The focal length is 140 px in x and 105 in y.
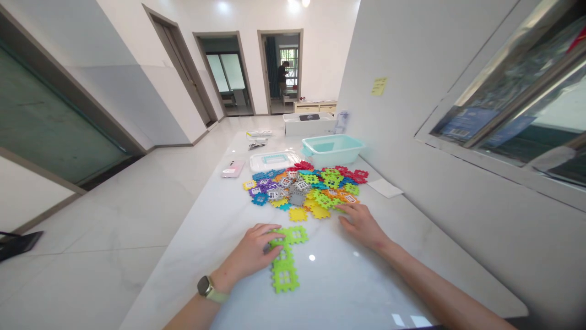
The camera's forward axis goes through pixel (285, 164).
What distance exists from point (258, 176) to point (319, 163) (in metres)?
0.270

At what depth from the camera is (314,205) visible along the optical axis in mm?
443

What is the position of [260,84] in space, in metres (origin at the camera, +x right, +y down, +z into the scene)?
(-0.584, -2.510, 3.359)

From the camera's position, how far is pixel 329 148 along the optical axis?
0.745 meters

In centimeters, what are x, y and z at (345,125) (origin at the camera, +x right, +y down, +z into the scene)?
(35.1, -29.3, 82.1)

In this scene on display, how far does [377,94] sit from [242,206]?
29.33 inches

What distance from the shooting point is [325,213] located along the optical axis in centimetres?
42.1

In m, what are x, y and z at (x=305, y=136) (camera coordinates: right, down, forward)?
(0.134, -0.249, 0.958)

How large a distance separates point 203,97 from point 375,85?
371.7cm

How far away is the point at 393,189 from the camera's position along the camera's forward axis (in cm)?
50.8

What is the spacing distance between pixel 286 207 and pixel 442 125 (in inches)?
20.67

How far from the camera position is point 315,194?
1.550 feet

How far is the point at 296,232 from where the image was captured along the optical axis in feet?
1.234

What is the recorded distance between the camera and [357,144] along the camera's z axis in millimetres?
665

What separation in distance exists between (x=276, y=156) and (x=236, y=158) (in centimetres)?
21.1

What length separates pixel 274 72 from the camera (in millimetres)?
5265

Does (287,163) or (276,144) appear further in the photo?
(276,144)

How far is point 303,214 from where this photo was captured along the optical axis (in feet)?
1.389

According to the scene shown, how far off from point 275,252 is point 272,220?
0.110 meters
